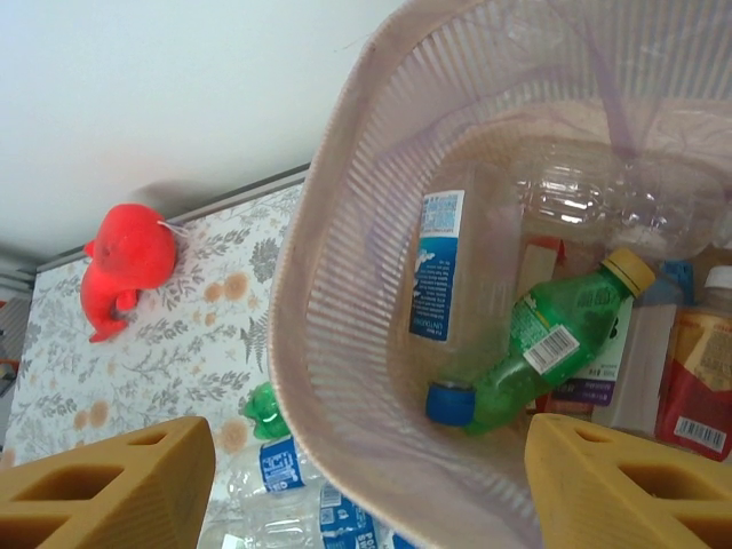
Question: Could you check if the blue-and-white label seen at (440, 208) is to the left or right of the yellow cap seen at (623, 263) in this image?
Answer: left

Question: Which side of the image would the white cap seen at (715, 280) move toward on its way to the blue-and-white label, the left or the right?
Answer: left

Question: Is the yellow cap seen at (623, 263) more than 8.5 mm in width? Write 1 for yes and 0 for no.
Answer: 1

